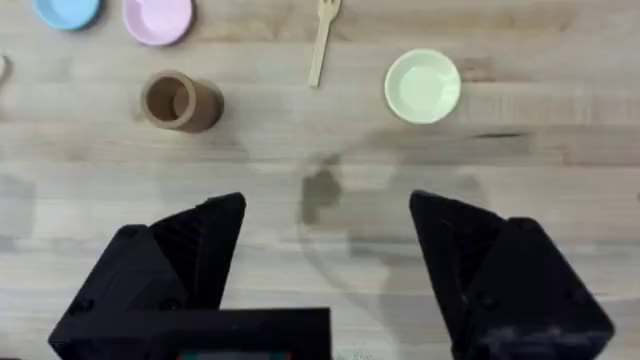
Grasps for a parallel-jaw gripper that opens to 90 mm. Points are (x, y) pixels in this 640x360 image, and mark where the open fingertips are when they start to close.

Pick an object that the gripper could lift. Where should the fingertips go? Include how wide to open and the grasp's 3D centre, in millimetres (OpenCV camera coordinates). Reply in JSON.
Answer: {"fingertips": [[172, 140], [194, 69]], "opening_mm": 79, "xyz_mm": [-149, -74, 388]}

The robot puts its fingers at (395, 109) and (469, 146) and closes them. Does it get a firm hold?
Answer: No

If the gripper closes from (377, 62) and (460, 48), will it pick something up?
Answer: No

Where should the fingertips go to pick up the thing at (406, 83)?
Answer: [[390, 59], [450, 117]]

